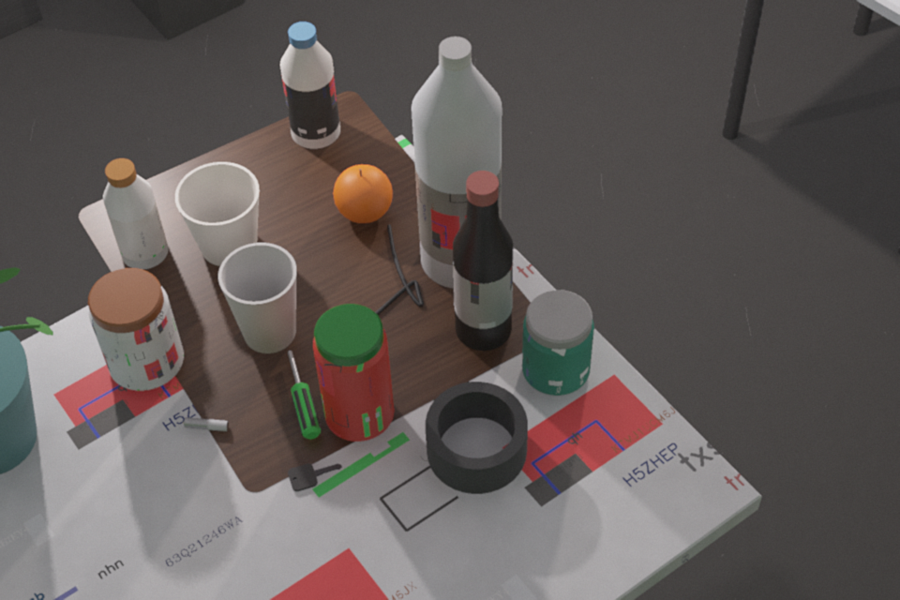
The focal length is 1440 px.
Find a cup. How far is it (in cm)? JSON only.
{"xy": [219, 203], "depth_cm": 160.2}
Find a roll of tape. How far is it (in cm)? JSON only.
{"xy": [469, 407], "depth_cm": 144.7}
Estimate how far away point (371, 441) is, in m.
1.45
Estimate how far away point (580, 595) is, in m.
1.34
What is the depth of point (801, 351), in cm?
228.3
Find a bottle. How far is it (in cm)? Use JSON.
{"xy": [452, 150], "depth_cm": 138.9}
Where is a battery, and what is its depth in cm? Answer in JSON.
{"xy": [206, 424], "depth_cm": 145.4}
